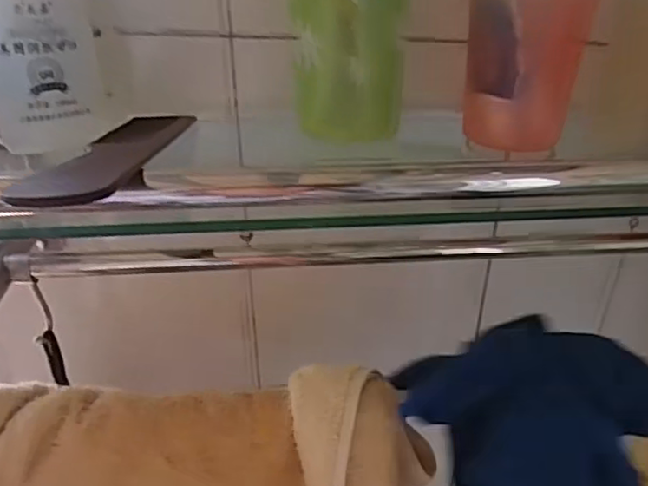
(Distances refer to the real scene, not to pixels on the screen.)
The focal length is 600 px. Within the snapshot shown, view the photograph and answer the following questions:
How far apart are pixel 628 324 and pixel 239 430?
0.403 m

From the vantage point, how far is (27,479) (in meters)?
0.318

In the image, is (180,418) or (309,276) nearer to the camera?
(180,418)

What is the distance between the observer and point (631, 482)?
12.22 inches

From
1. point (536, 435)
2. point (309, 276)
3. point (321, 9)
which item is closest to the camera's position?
point (536, 435)

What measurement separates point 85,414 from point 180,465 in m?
0.056

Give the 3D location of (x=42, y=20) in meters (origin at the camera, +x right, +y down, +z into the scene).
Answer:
(-0.138, -0.109, 0.331)

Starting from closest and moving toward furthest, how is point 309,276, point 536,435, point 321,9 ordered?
point 536,435, point 321,9, point 309,276

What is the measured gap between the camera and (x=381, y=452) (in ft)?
1.107

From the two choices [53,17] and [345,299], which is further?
[345,299]

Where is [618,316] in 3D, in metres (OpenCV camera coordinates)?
(0.280, 0.071, 0.542)

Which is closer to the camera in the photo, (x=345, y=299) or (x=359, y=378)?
(x=359, y=378)

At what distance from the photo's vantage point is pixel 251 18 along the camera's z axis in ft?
1.324

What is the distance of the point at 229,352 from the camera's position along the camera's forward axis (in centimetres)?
59.1

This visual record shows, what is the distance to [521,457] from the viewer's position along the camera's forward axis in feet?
1.007

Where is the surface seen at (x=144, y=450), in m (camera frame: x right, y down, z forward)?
(-0.093, 0.111, 0.321)

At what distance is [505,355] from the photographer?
1.085 feet

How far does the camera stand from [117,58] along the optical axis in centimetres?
40.4

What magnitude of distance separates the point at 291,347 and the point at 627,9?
598 mm

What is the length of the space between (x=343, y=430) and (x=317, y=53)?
0.213m

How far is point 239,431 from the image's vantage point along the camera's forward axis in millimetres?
331

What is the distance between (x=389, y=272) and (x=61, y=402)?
1.999ft

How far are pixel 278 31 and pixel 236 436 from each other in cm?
25.3
